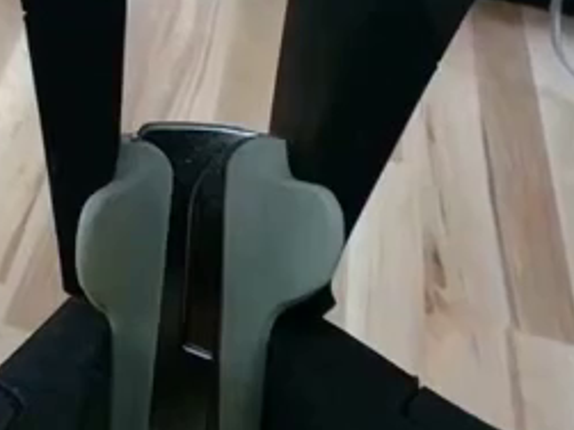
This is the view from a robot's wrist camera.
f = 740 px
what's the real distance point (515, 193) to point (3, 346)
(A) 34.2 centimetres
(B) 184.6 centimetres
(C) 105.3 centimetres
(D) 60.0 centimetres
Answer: A
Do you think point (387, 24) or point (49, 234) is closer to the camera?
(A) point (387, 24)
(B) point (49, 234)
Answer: A
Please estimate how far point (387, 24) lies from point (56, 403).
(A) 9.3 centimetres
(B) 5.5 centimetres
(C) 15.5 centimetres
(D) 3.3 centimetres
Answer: B
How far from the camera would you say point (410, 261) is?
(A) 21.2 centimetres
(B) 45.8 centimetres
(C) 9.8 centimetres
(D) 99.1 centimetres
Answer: B
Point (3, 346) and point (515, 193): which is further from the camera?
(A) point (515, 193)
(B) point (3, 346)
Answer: A
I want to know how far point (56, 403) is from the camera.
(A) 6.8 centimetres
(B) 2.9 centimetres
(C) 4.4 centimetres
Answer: A
